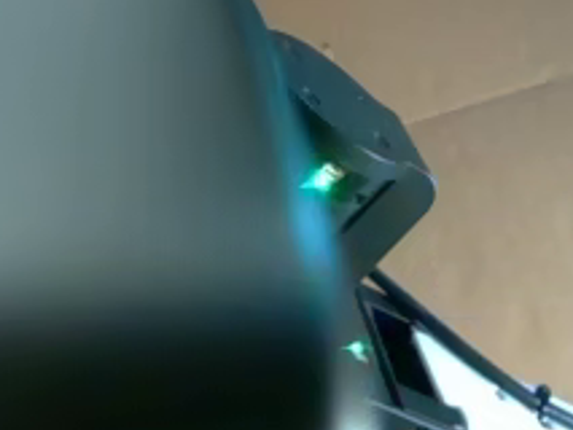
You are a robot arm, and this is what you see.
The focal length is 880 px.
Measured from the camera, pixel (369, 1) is one thousand seventy-four millimetres away.
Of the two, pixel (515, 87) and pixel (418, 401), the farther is pixel (515, 87).
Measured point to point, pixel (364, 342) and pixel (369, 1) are eight hundred twelve millimetres apart.
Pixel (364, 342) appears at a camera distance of three hundred twenty-three millimetres.
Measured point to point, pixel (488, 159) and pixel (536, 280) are one hundred fifty-two millimetres apart.
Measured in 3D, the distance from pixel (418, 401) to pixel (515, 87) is eight hundred thirty-four millimetres.
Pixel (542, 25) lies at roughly one thousand eighty-six millimetres from the camera.
